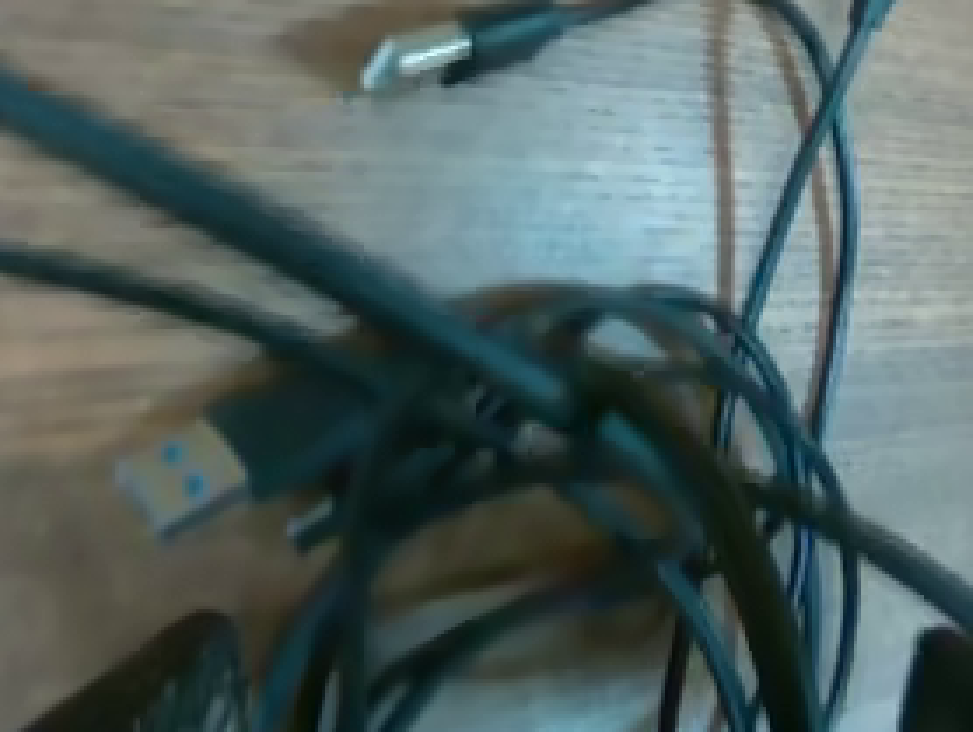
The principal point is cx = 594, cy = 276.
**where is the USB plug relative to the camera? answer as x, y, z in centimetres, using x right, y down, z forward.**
[-5.5, 2.7, 15.4]

